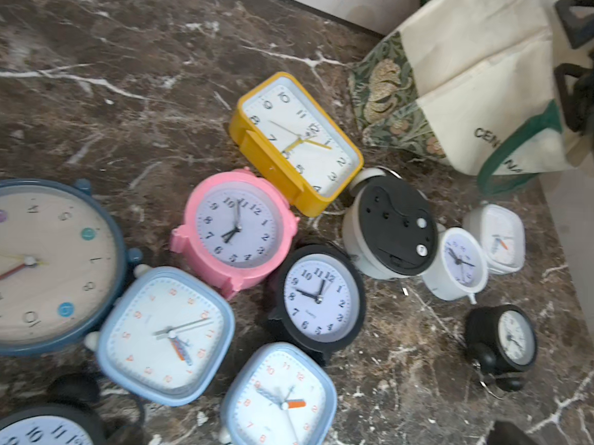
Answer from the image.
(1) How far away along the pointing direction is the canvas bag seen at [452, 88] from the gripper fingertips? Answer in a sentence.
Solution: The fingertips would come level with the canvas bag after a forward move of 39.7cm.
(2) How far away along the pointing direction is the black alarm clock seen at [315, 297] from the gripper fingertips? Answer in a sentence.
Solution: The fingertips would come level with the black alarm clock seen at [315, 297] after a forward move of 23.5cm.
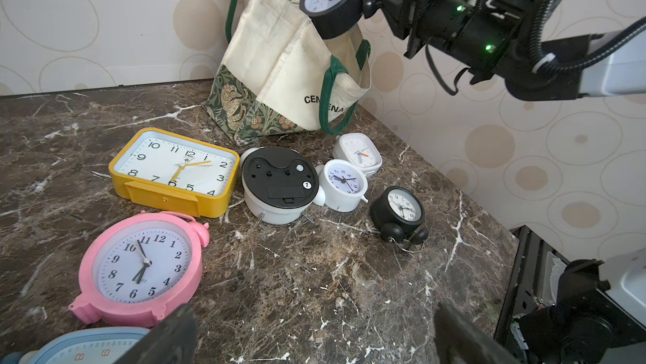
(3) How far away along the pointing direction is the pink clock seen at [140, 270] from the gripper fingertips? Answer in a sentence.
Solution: The fingertips would come level with the pink clock seen at [140, 270] after a forward move of 12.1cm.
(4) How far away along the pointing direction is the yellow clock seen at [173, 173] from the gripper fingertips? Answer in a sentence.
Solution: The fingertips would come level with the yellow clock seen at [173, 173] after a forward move of 24.3cm.
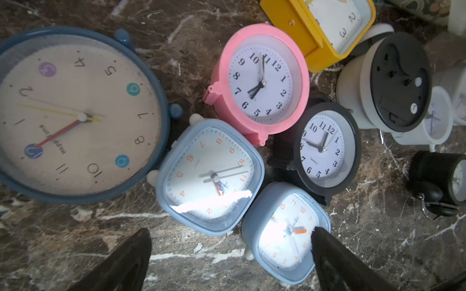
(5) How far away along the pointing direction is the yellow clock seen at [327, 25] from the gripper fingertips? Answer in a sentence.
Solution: The fingertips would come level with the yellow clock seen at [327, 25] after a forward move of 18.0cm.
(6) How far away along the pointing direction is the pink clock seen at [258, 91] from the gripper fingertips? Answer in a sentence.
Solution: The fingertips would come level with the pink clock seen at [258, 91] after a forward move of 12.1cm.
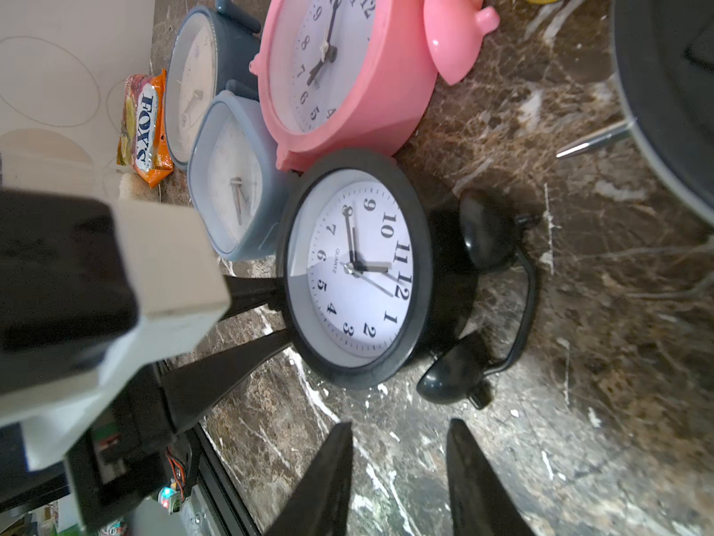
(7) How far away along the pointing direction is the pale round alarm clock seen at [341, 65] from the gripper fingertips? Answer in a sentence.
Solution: The fingertips would come level with the pale round alarm clock seen at [341, 65] after a forward move of 12.3cm.
